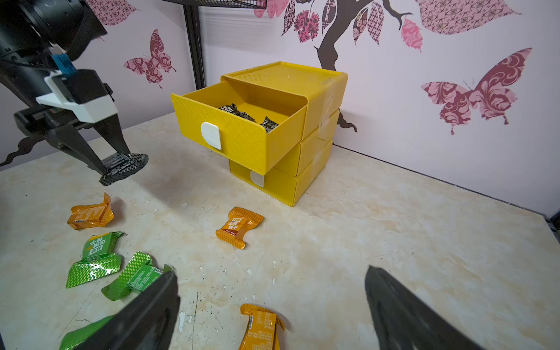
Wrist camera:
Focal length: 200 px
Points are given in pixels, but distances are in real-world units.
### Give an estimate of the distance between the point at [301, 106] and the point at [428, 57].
39.9cm

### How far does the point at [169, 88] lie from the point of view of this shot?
81.4cm

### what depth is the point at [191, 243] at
35.1cm

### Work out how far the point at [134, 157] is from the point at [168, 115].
52.4cm

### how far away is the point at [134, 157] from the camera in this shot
30.6cm

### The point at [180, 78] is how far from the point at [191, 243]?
72.7cm

